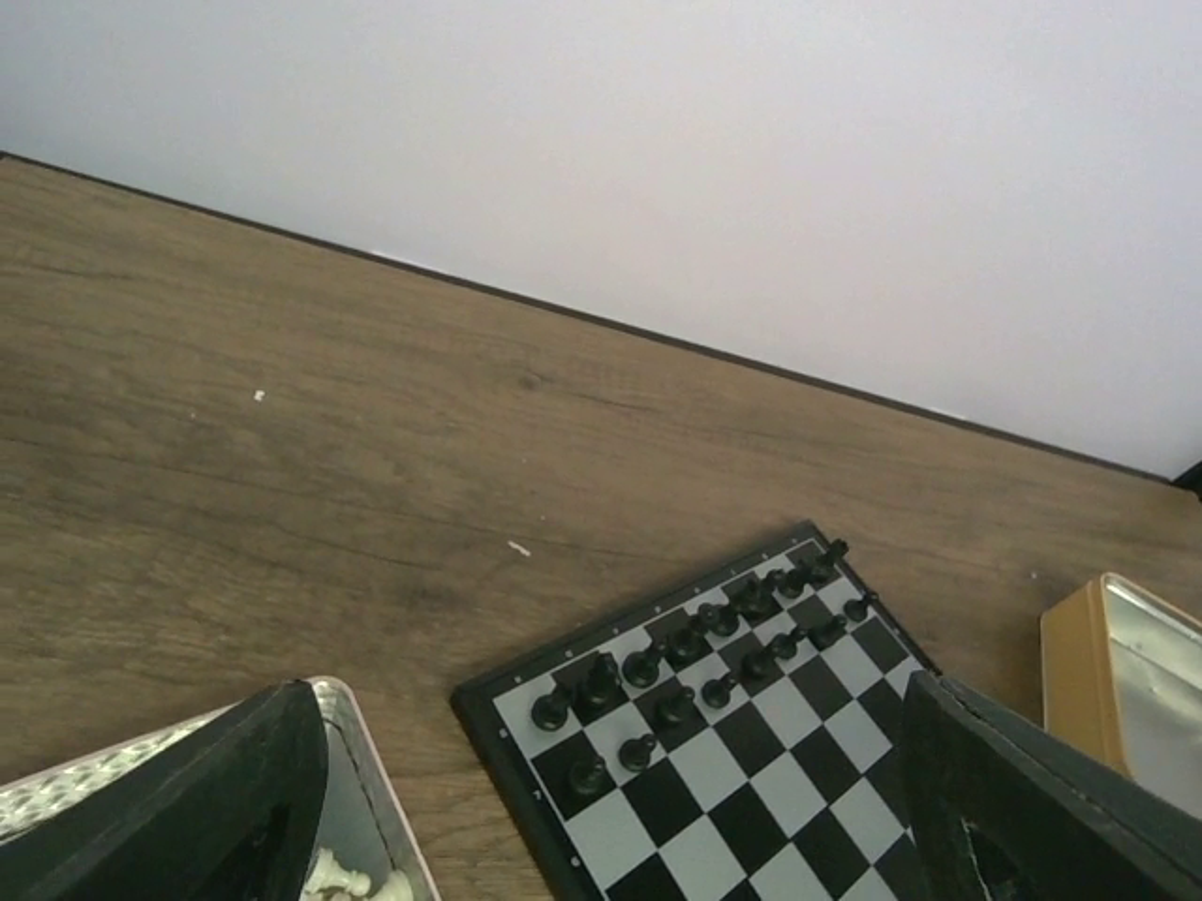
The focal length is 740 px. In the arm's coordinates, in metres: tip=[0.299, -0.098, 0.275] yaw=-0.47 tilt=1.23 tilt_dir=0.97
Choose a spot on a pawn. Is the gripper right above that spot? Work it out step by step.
Pawn: pixel (635, 749)
Spot straight below the gripper: below the picture
Gap right in the picture ~ -0.004 m
Gap up in the picture ~ -0.011 m, ignoring height (the point only appears above the landing spot because of the viewpoint)
Picture right, in the arm's axes = (cos(yaw), sin(yaw)) = (cos(-0.47), sin(-0.47)) = (0.892, -0.453)
Picture up, in the arm's axes = (-sin(yaw), cos(yaw)) = (0.453, 0.892)
Move = gap right * picture right + gap up * picture up = -0.004 * (0.892, -0.453) + (-0.011) * (0.453, 0.892) = (-0.009, -0.008) m
New position = tip + move = (0.299, -0.098) + (-0.009, -0.008) = (0.290, -0.106) m
Length of the move = sqrt((-0.009)**2 + (-0.008)**2) = 0.012 m
Lined up (within 0.02 m)? 0.012 < 0.02, so yes
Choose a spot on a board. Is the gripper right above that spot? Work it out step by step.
Board: pixel (765, 796)
Spot straight below the gripper: below the picture
Gap right in the picture ~ 0.170 m
Gap up in the picture ~ 0.093 m
Picture right, in the arm's axes = (cos(yaw), sin(yaw)) = (cos(-0.47), sin(-0.47)) = (0.892, -0.453)
Picture up, in the arm's axes = (-sin(yaw), cos(yaw)) = (0.453, 0.892)
Move = gap right * picture right + gap up * picture up = 0.170 * (0.892, -0.453) + 0.093 * (0.453, 0.892) = (0.194, 0.006) m
New position = tip + move = (0.299, -0.098) + (0.194, 0.006) = (0.493, -0.092) m
Length of the move = sqrt(0.194**2 + 0.006**2) = 0.194 m
Lined up (within 0.02 m)? 0.194 >= 0.02, so no
